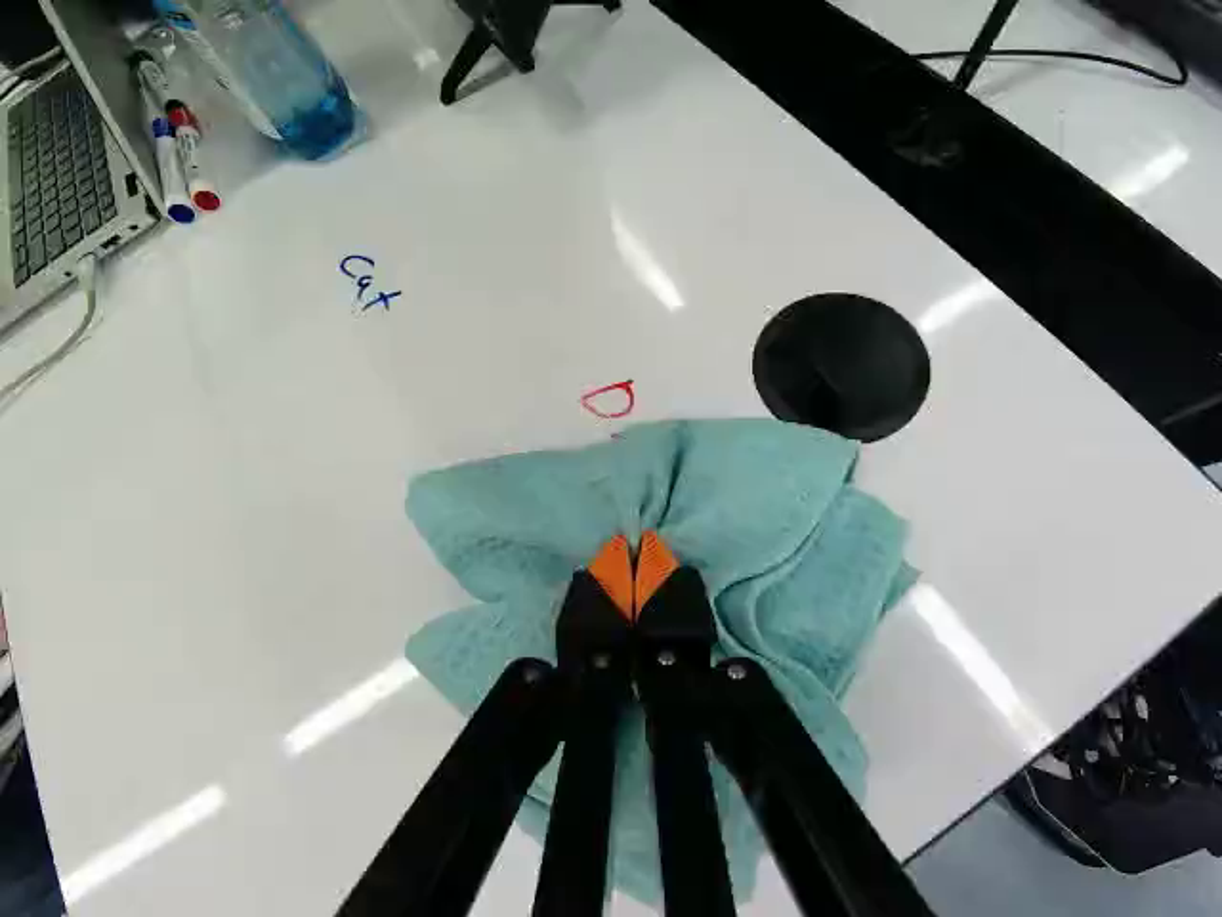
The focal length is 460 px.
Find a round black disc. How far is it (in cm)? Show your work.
Pixel: (841, 363)
Opposite edges: (756, 340), (929, 387)
Size in the image = sqrt((929 - 756)^2 + (387 - 340)^2) = 179 px
Physical size: about 9.0 cm
Depth = focal length * physical size / size in the image = 460 * 9.0 / 179 = 23.1 cm
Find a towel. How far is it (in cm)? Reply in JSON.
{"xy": [764, 514], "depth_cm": 20.1}
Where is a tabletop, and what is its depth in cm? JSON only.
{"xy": [230, 572], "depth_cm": 25.1}
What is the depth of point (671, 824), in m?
0.088
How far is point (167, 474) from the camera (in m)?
0.275
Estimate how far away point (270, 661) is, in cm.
23.3
